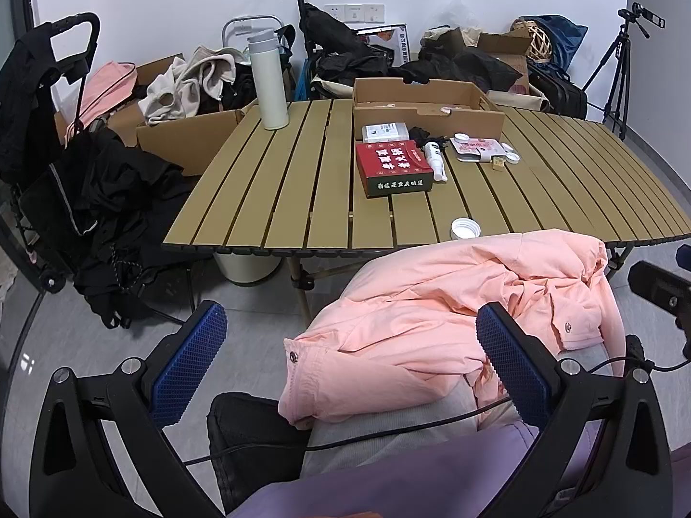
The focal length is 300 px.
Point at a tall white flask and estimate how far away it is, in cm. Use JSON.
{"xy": [268, 80], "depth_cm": 55.7}
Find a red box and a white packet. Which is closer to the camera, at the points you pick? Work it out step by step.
Red box: pixel (393, 168), depth ≈ 43.8 cm
White packet: pixel (385, 133), depth ≈ 50.5 cm
Compare the depths: 43.8 < 50.5
Closer: red box
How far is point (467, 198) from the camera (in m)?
0.437
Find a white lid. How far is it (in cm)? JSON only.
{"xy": [465, 228], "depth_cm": 38.5}
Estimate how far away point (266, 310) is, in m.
0.863
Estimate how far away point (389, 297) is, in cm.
28.9
